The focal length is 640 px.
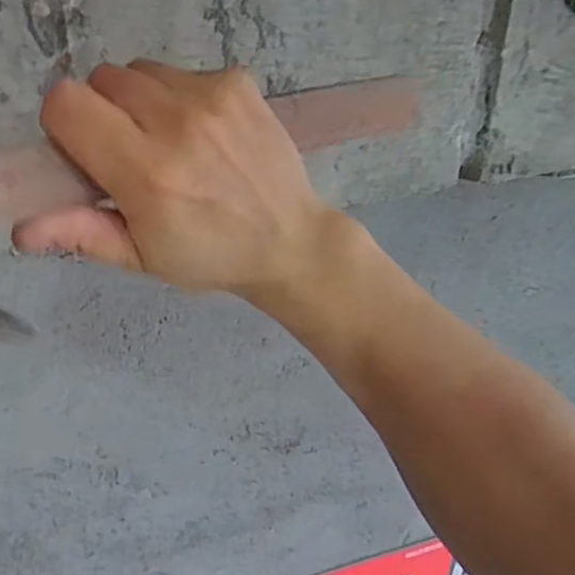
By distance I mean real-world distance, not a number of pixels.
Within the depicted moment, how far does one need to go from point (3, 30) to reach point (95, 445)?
18.28 inches

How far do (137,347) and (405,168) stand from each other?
13.37 inches

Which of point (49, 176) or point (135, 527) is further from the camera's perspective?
point (135, 527)

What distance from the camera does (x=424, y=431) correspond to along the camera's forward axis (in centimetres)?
29.6

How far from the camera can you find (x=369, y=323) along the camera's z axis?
28.8 cm

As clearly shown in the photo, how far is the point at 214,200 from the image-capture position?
0.254 m

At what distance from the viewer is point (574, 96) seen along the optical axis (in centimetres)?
70.5

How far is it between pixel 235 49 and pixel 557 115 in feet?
1.160

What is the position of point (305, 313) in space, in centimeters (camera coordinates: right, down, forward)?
(0.7, 1.2, 28.9)

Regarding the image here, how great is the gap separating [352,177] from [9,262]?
34.4cm

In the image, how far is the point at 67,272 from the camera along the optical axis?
2.144ft

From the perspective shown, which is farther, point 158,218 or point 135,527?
point 135,527

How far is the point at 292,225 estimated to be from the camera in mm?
284

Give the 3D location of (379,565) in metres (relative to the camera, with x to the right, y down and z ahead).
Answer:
(0.152, 0.462, 1.051)

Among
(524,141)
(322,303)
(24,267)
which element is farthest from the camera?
(524,141)

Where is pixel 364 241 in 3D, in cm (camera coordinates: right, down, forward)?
(3.3, -1.9, 30.1)

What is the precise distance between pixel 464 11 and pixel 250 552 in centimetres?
71.9

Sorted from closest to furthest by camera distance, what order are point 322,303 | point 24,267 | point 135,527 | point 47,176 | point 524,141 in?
point 47,176 < point 322,303 < point 24,267 < point 524,141 < point 135,527

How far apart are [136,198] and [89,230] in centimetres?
2.2

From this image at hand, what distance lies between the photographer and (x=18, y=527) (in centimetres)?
72.2

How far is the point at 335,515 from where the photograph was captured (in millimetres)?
971

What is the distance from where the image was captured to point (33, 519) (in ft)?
2.385
